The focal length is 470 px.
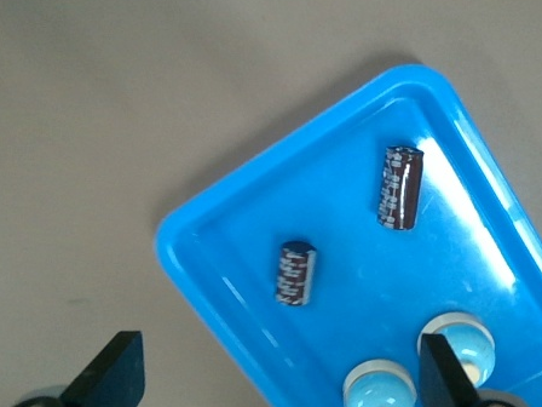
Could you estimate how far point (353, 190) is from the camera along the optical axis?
0.380 metres

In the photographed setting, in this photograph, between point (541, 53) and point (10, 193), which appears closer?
point (541, 53)

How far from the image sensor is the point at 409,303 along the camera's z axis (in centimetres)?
40.4

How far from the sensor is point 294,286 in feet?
1.234

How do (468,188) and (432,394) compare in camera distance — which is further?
(468,188)

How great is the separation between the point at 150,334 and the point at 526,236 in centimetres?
33.2

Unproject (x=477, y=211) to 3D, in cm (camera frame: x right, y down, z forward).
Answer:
(17.0, 0.7, 37.3)

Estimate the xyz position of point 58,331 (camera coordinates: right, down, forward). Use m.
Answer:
(-0.193, 0.116, 0.451)

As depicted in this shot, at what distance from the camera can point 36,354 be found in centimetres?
46.0

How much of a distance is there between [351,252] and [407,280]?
0.055 meters

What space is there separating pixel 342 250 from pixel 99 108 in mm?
230

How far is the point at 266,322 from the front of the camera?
1.394 ft

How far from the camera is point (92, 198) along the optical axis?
0.408 m

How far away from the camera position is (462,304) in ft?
1.308

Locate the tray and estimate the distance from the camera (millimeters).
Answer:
[490,247], 381 millimeters

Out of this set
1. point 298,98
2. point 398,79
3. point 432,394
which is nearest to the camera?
point 432,394

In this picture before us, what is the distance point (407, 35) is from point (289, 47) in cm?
8.9

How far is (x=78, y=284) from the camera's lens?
434 millimetres
